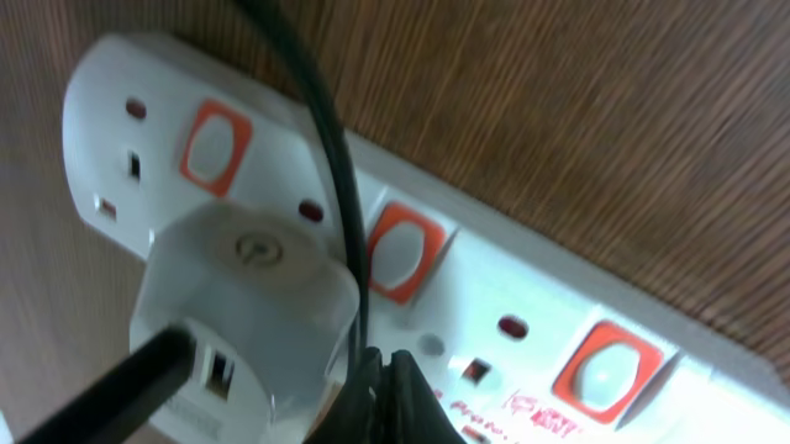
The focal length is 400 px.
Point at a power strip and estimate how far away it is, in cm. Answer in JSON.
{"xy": [503, 310], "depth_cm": 9.1}
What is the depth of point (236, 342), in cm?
7.5
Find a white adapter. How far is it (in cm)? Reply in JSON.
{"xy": [245, 283], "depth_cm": 7.6}
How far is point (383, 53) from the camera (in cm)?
10.0
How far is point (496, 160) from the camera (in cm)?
10.2
